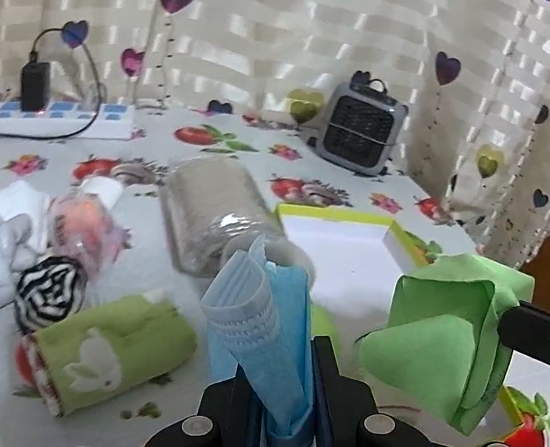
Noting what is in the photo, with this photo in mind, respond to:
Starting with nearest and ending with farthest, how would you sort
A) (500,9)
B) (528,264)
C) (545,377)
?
1. (545,377)
2. (500,9)
3. (528,264)

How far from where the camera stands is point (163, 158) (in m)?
0.488

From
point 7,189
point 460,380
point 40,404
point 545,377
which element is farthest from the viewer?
point 545,377

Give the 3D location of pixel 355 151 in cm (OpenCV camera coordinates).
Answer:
(12.5, -11.4, 60.0)

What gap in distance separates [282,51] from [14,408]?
617mm

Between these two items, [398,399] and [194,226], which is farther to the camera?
[194,226]

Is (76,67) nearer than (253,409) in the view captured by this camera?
No

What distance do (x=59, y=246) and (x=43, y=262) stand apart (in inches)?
0.79

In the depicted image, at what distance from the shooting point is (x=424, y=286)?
7.24 inches

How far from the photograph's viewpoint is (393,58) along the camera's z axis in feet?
2.190

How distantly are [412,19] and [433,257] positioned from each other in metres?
0.453

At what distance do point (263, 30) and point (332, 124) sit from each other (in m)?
0.193

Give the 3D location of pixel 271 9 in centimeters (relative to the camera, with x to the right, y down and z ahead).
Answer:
(-0.7, -34.2, 55.9)

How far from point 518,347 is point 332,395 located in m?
0.104

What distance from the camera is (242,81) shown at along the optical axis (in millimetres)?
635

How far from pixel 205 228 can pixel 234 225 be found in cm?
2.3

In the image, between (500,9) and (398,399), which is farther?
(500,9)

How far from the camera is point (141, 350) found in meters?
0.227

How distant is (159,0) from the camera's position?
50.3 centimetres

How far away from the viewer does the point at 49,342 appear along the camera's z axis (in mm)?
197

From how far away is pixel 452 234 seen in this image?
1.751 ft

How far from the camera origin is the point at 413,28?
2.090ft

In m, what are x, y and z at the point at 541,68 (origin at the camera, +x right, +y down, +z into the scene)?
(0.566, -0.343, 0.648)
